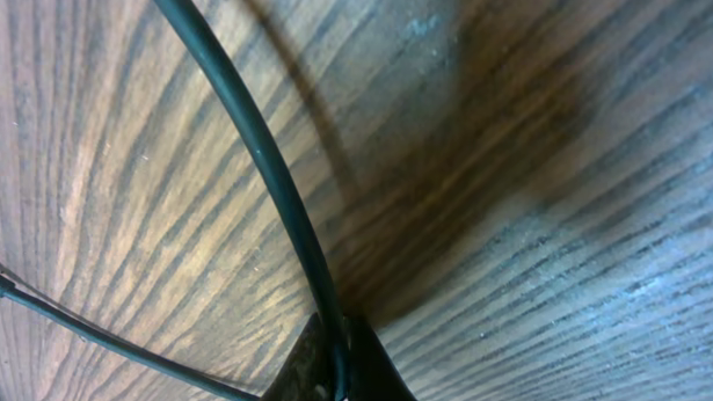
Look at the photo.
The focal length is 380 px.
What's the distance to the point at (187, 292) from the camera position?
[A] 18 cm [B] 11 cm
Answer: B
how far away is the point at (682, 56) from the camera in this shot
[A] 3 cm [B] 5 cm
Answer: B
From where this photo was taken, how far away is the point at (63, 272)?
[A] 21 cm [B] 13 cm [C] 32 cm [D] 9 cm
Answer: B
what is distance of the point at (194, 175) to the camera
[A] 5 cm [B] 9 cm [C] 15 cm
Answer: B
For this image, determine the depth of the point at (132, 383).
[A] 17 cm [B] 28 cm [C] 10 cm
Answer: A
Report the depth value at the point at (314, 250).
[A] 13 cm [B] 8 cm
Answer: B
